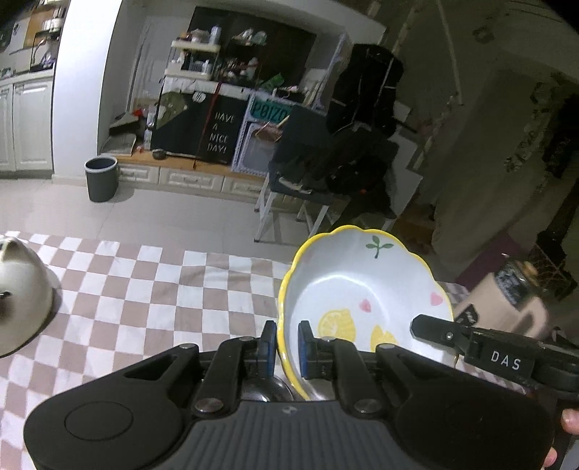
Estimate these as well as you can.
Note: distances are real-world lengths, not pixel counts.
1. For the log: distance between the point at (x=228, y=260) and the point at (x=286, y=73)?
Around 181.0 centimetres.
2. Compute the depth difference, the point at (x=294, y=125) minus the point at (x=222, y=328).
I'd say 116.1 centimetres.
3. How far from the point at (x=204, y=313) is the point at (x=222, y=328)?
Roughly 3.6 centimetres in a straight line.
